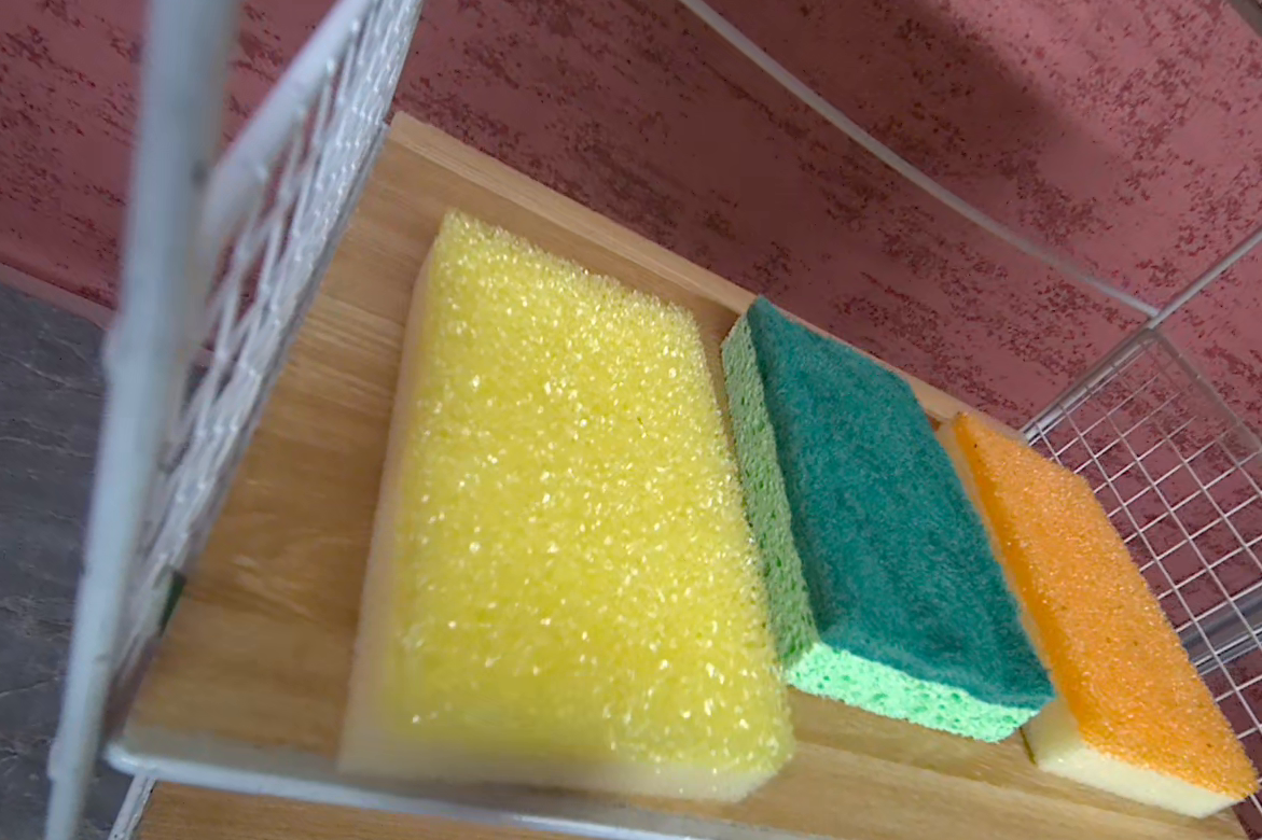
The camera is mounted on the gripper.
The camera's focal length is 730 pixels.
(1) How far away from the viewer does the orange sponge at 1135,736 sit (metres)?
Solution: 0.185 metres.
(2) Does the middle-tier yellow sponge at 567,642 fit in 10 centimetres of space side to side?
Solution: Yep.
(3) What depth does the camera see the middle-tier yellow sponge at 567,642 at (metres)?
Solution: 0.112 metres.
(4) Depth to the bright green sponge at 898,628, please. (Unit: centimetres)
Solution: 16.0 centimetres.
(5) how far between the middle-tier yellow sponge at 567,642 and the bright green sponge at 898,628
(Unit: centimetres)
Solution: 8.2 centimetres.
